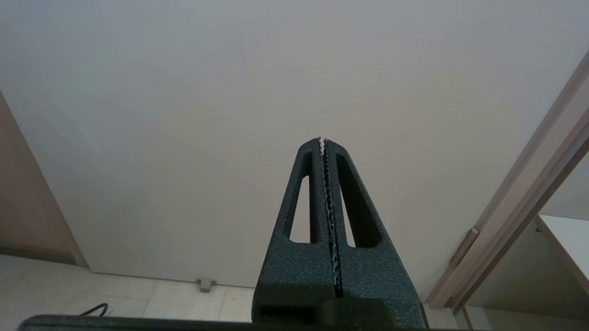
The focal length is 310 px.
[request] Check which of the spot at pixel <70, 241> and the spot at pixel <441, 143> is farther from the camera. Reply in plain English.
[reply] Ranking the spot at pixel <70, 241> and the spot at pixel <441, 143> by depth, the farther comes out as the spot at pixel <70, 241>.
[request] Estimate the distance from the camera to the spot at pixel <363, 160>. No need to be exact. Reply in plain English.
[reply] In camera coordinates, the spot at pixel <363, 160> has a depth of 56 centimetres.
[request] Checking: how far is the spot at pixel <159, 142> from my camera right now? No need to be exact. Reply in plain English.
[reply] The camera sees the spot at pixel <159, 142> at a depth of 57 centimetres.
